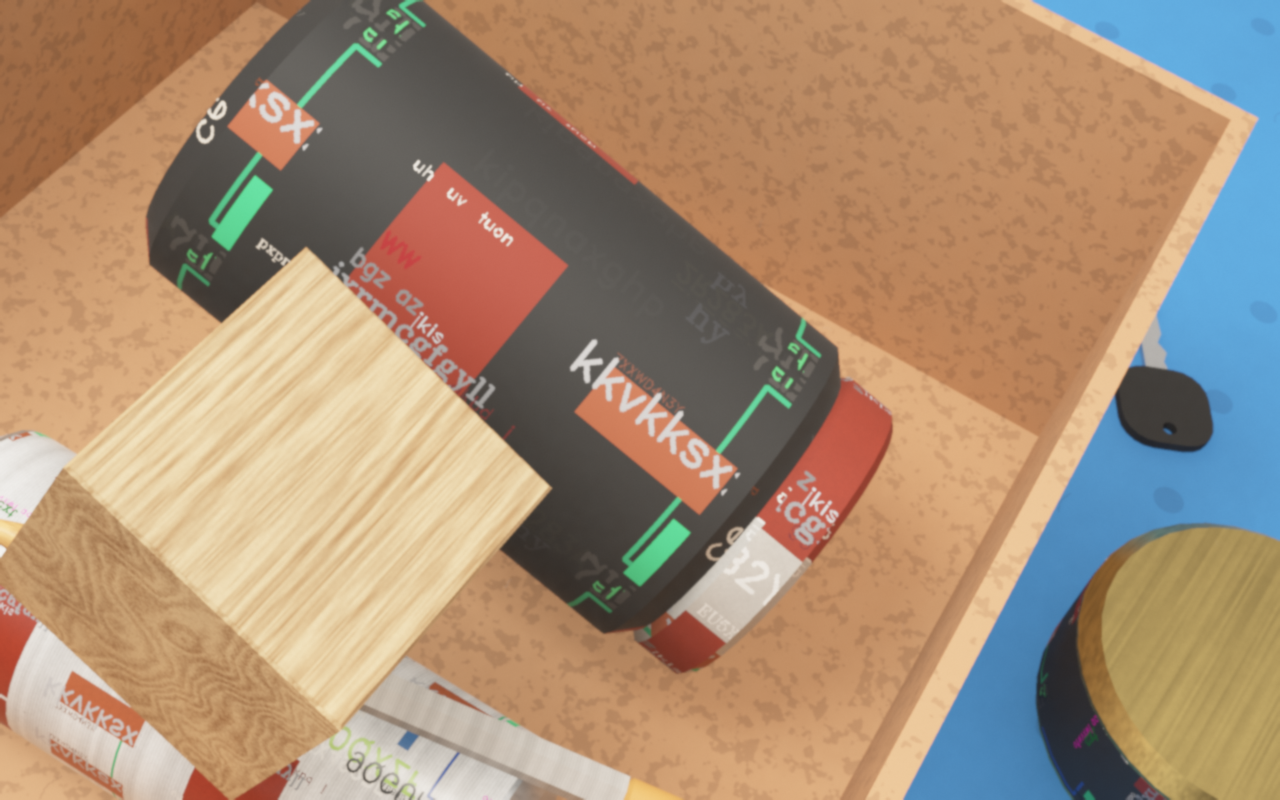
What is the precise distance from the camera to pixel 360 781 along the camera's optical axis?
1.185ft

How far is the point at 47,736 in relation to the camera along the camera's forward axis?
378 millimetres

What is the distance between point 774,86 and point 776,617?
0.130m

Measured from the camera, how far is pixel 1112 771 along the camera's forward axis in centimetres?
43.2

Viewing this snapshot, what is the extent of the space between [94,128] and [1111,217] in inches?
10.20

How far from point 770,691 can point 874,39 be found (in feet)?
0.505

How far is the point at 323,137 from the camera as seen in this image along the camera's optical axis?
384mm

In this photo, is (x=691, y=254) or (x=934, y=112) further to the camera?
(x=934, y=112)

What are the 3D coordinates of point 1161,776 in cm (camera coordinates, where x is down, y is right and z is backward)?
(8.1, 11.3, -42.3)

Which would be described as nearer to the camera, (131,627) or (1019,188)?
(131,627)

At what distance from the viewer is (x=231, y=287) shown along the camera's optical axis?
398 millimetres

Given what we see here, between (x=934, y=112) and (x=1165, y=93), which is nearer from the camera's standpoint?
(x=1165, y=93)

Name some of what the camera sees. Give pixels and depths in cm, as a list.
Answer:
- key [1162,402]: 53.3 cm

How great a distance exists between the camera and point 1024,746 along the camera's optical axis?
0.460 m

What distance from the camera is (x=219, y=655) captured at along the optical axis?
1.032 ft

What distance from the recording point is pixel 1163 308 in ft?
1.836

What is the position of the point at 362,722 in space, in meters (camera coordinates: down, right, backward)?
(0.060, -0.052, -0.366)

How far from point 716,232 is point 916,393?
0.069 m
